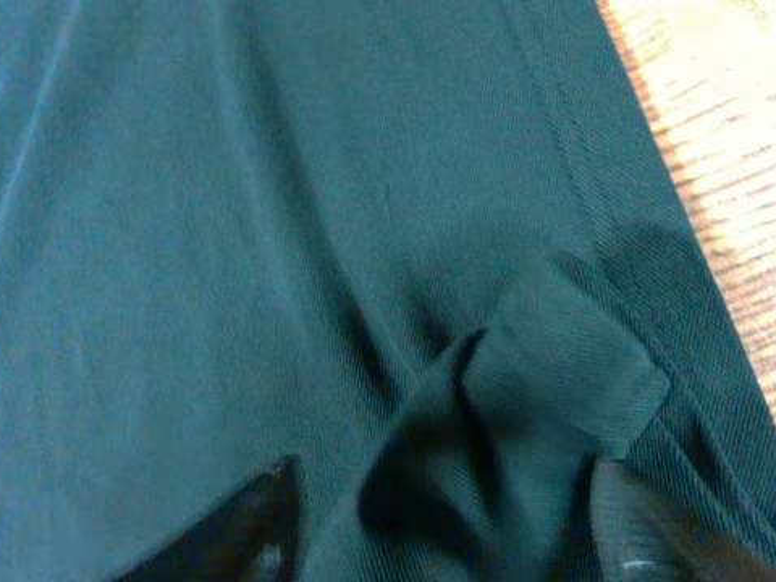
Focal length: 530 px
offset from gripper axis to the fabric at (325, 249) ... left by 3.8cm; up by 2.1cm
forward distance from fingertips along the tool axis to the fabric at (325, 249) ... 6.5cm
